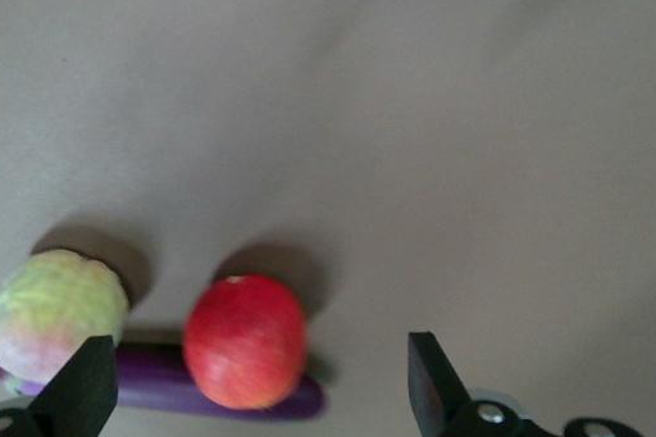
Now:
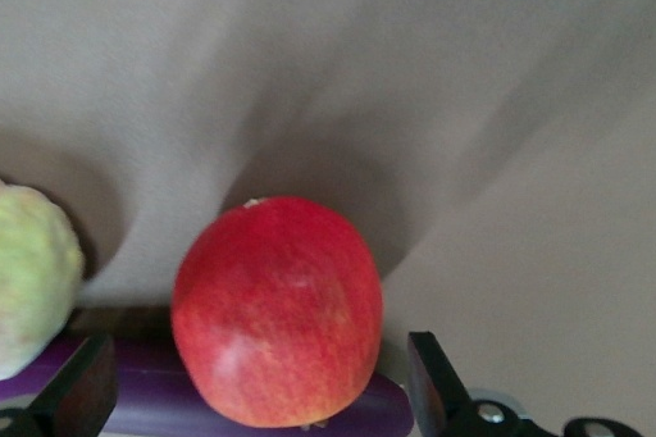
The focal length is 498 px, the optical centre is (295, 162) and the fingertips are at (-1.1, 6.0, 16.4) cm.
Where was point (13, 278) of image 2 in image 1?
[97, 322]
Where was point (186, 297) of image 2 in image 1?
[193, 337]
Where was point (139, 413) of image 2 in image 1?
[159, 397]
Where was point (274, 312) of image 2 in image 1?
[243, 348]
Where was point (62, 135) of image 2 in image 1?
[119, 230]
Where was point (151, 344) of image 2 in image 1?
[166, 353]
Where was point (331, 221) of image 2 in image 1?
[278, 294]
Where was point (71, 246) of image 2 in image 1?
[123, 298]
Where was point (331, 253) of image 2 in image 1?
[277, 316]
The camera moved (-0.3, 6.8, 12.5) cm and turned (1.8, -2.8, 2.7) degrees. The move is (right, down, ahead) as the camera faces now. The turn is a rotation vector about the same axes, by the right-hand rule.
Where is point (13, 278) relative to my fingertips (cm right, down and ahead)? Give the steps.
Match in image 1: (97, 322)
Lens distortion: small
Without the rotation = (97, 322) rotated by (-1.8, 2.8, -2.7) degrees = (131, 345)
Shift in x = 131 - 13 = 118 px
Pixels from centre = 131 - 295 = -164 px
Depth = (focal length × move right - pixels from centre × move ahead) / shift = (498 × (-0.3) - (-164) × 12.5) / 118 = (-149.4 - (-2050)) / 118 = 1900.6 / 118 = 16.1 cm
Right of the camera = (x - centre x) × depth / focal length = (13 - 295) × 16.1 / 498 = -9.1 cm
Down from the camera = (y - centre y) × depth / focal length = (278 - 162) × 16.1 / 498 = 3.8 cm
Offset = (right, down, depth) - fingertips = (-9.1, 3.8, 16.1) - (-1.1, 6.0, 16.4) = (-8.0, -2.2, -0.3) cm
Would closing now pinch that exact spot? no
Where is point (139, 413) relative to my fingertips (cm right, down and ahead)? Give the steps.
Match in image 1: (159, 397)
Lens distortion: small
Without the rotation = (159, 397) rotated by (-1.8, 2.8, -2.7) degrees = (194, 419)
Shift in x = 194 - 139 = 55 px
Pixels from centre = 194 - 295 = -101 px
Depth = (focal length × move right - pixels from centre × move ahead) / shift = (498 × (-0.3) - (-101) × 12.5) / 55 = (-149.4 - (-1262.5)) / 55 = 1113.1 / 55 = 20.2 cm
Right of the camera = (x - centre x) × depth / focal length = (139 - 295) × 20.2 / 498 = -6.3 cm
Down from the camera = (y - centre y) × depth / focal length = (413 - 162) × 20.2 / 498 = 10.2 cm
Offset = (right, down, depth) - fingertips = (-6.3, 10.2, 20.2) - (-1.1, 6.0, 16.4) = (-5.2, 4.2, 3.8) cm
Would closing now pinch that exact spot? no
